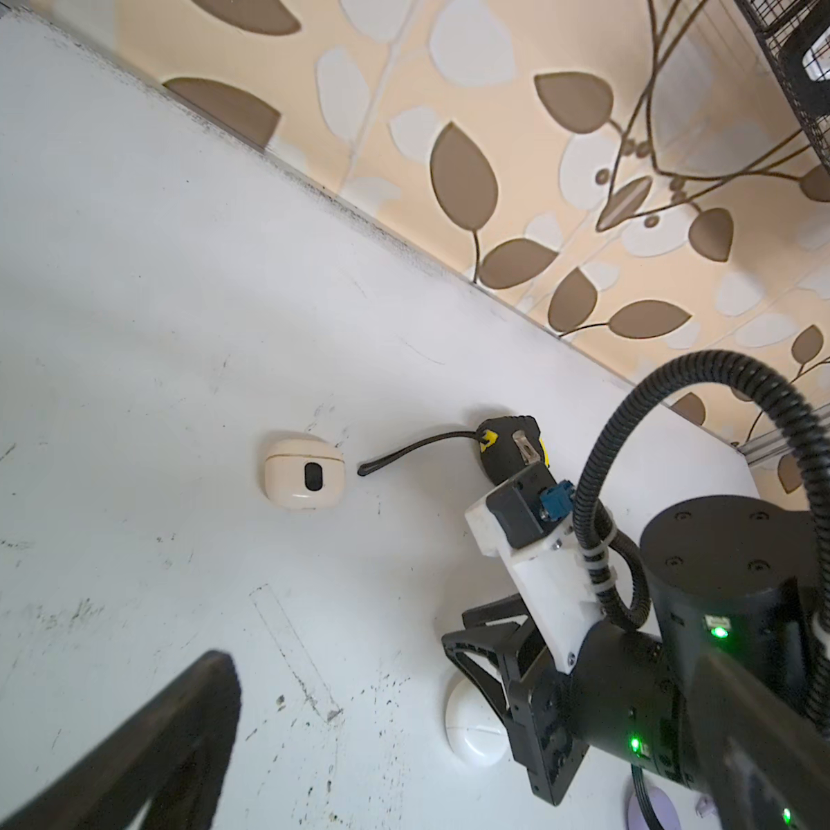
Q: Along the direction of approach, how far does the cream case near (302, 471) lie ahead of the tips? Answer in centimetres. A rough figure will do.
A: Roughly 20 cm.
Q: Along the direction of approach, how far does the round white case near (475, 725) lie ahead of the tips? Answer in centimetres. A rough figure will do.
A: Roughly 13 cm.
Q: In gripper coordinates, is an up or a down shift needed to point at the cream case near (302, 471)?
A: Down.
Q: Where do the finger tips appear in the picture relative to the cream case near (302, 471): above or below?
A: Below.
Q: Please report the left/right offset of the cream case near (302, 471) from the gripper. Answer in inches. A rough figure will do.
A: Left: 4 in.
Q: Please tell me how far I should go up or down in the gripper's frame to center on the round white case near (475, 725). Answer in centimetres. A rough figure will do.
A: Down: 22 cm.
